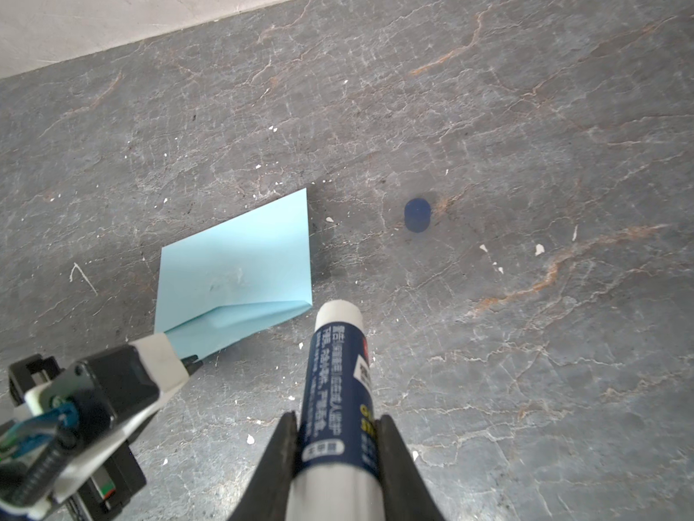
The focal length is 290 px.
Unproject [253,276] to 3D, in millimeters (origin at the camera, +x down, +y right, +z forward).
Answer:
(16, -102, 313)

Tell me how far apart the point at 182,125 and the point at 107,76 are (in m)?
0.213

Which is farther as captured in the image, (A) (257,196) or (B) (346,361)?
(A) (257,196)

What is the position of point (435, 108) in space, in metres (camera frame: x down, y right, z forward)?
(-0.162, 0.100, 0.335)

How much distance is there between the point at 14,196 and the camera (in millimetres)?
460

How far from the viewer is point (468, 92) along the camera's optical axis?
33.2 cm

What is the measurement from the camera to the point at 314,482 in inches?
2.58

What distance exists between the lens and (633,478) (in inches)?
8.71

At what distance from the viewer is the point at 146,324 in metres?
0.344

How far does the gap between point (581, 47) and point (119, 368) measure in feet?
1.564

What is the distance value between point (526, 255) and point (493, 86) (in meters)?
0.184

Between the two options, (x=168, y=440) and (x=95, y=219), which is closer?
(x=168, y=440)

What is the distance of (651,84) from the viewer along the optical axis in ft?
0.958

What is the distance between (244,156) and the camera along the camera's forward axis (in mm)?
376

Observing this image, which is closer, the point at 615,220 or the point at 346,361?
the point at 346,361

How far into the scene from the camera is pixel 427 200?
0.309m

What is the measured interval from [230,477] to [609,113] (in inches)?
19.53
